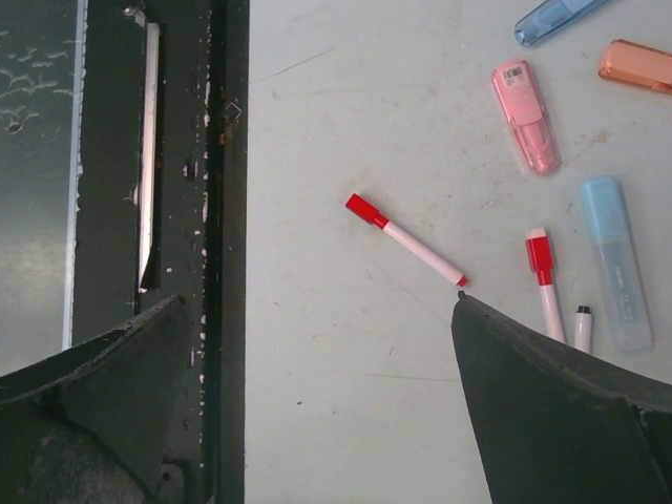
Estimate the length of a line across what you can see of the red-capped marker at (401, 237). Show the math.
Physical span ≈ 10.4 cm
Edge pixels: (350, 199), (464, 285)
Span in the image = √((464 − 350)² + (285 − 199)²) = 143 px
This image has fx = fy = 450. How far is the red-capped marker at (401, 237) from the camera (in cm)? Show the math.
Distance = focal length × physical span ÷ span in the image = 450 × 10.4 ÷ 143 = 32.7 cm
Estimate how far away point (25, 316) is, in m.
0.393
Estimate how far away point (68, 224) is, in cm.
39.1
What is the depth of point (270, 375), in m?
0.353
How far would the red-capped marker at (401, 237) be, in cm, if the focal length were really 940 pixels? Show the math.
Distance = focal length × physical span ÷ span in the image = 940 × 10.4 ÷ 143 = 68.4 cm
